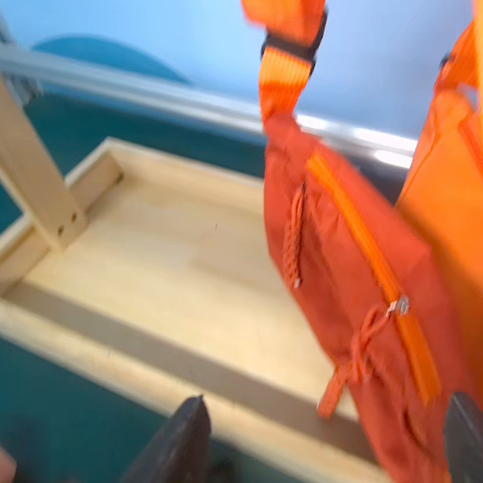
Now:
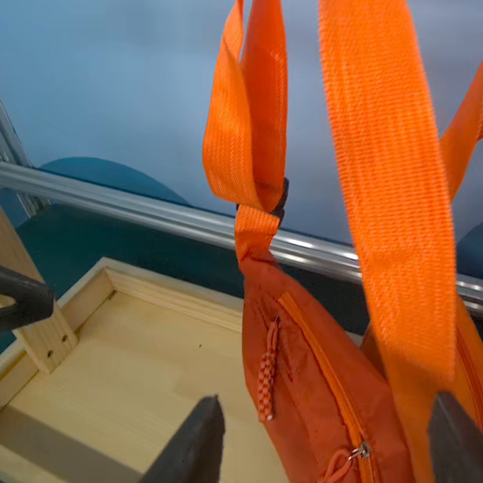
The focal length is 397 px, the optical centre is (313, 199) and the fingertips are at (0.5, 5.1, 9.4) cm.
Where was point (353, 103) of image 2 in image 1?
out of view
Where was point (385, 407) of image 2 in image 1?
[426, 264]
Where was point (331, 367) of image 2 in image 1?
[364, 227]
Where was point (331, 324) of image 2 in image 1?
[365, 185]
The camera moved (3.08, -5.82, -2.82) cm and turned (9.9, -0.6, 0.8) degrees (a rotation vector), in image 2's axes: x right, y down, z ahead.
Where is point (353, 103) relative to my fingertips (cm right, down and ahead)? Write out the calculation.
Same point in image 1: out of view, so can't triangulate
Estimated depth ≈ 13.6 cm
Right of the camera ≈ 1.4 cm
Down from the camera ≈ -3.1 cm
Offset = (right, down, depth) - fingertips = (1.4, -3.1, 13.6) - (0.5, 5.1, 9.4) = (0.9, -8.2, 4.2) cm
Between the fingers? no
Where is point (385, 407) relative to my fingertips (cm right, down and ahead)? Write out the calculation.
Same point in image 1: (426, 264)
Lens distortion: small, but non-square pixels can throw off triangulation
Estimated depth ≈ 32.1 cm
Right of the camera ≈ 5.9 cm
Down from the camera ≈ 15.7 cm
Offset = (right, down, depth) - fingertips = (5.9, 15.7, 32.1) - (0.5, 5.1, 9.4) = (5.4, 10.6, 22.7) cm
Between the fingers? no
